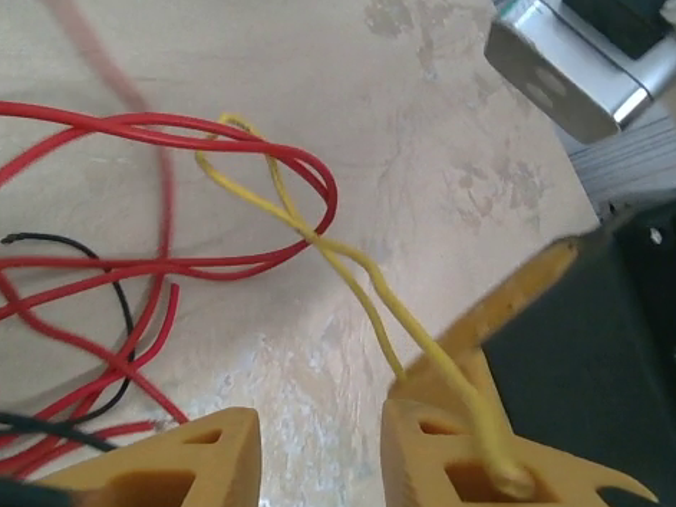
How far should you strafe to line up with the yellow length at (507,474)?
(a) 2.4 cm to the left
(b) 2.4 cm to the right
b
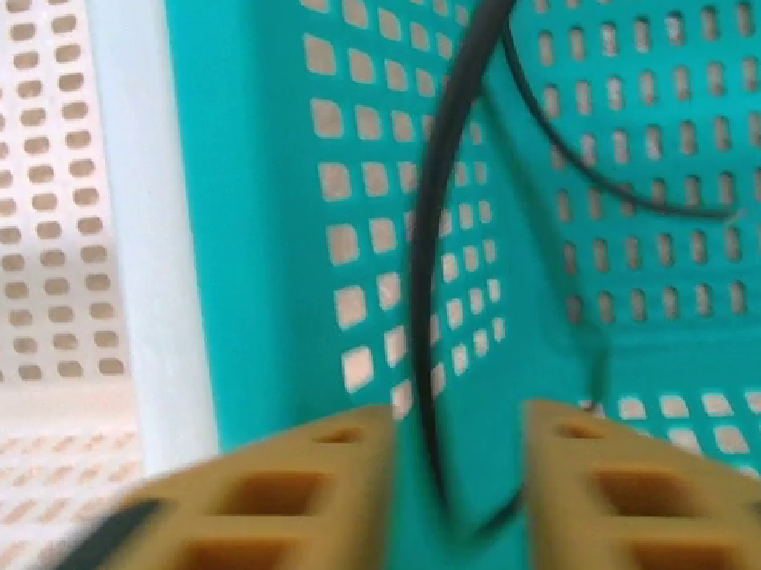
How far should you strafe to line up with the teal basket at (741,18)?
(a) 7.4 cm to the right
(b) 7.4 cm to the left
a
